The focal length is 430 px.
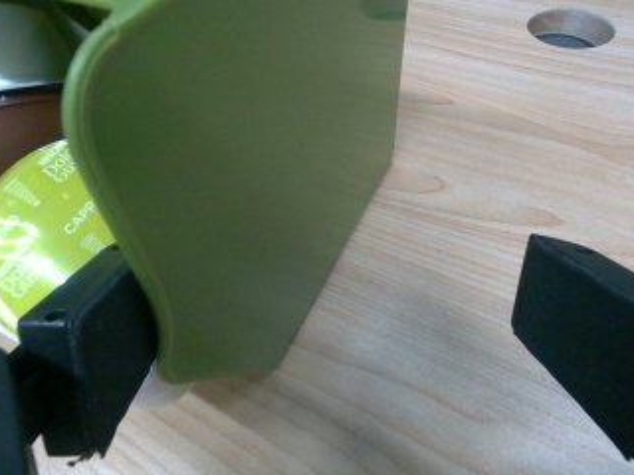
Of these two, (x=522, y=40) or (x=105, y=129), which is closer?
(x=105, y=129)

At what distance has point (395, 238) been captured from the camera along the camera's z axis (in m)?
0.188

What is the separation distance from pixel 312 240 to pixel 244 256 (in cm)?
4.3

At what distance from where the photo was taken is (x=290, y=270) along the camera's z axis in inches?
5.46

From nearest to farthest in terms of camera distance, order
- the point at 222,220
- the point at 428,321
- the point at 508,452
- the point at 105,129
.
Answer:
the point at 105,129, the point at 222,220, the point at 508,452, the point at 428,321

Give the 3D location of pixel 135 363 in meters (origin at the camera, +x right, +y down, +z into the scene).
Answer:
(-0.032, 0.022, 0.074)

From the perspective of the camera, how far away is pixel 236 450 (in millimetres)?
140

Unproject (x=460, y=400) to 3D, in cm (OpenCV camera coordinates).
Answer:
(4.8, 5.5, 14.6)

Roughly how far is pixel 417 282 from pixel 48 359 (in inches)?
5.48

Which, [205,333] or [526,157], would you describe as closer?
[205,333]

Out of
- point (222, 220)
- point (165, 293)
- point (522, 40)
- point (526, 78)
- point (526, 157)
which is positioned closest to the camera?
point (165, 293)

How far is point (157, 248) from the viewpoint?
6.8cm

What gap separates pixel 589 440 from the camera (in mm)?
137

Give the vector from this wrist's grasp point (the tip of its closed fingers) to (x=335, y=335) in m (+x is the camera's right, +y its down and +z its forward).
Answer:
(0.003, 0.030, 0.050)

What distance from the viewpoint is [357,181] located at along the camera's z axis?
173mm

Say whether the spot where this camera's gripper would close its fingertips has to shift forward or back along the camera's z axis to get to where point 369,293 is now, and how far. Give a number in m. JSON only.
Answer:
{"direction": "forward", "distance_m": 0.060}

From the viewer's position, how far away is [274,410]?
0.483ft

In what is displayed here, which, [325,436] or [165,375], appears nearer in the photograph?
[165,375]

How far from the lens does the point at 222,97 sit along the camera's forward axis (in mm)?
82

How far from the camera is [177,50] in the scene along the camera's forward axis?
0.068 meters

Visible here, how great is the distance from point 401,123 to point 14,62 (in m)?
0.175

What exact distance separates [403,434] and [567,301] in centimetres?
8.1

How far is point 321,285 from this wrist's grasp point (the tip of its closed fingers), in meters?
0.062

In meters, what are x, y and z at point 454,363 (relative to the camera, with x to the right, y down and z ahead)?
(0.048, 0.044, 0.154)

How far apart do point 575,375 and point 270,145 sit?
7.7 centimetres

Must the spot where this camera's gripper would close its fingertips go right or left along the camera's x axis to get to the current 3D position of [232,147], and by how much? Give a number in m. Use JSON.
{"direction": "left", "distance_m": 0.022}

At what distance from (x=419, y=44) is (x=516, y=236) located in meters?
0.158
